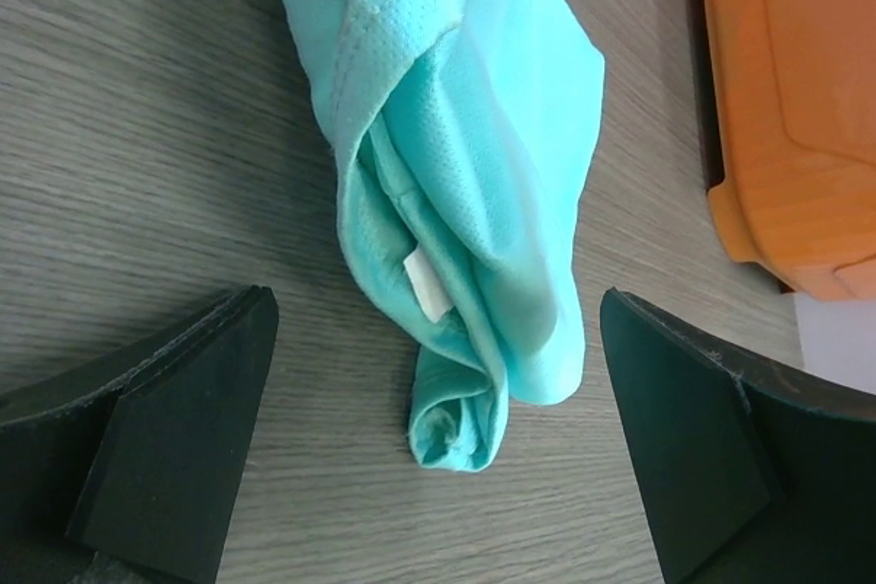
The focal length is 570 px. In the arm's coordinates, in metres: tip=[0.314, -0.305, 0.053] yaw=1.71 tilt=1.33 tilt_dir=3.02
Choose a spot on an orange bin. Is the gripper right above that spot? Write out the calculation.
Orange bin: at (812, 16)
Where the gripper would land: (437, 308)
Offset right in the image: about 0.315 m
Offset up in the image: about 0.251 m
Image right, in the arm's axes = (cos(yaw), sin(yaw)) = (cos(1.71), sin(1.71)) = (-0.139, 0.990)
Image up, in the arm's axes = (-sin(yaw), cos(yaw)) = (-0.990, -0.139)
Move = offset right * image right + offset up * image up = 0.315 * (-0.139, 0.990) + 0.251 * (-0.990, -0.139) = (-0.292, 0.277) m
Goal = tip + move = (0.314, -0.305) + (-0.292, 0.277) = (0.022, -0.028) m
Length of the move = sqrt((-0.292)^2 + 0.277^2) = 0.402 m
Lined up (within 0.02 m)? 0.402 >= 0.02, so no
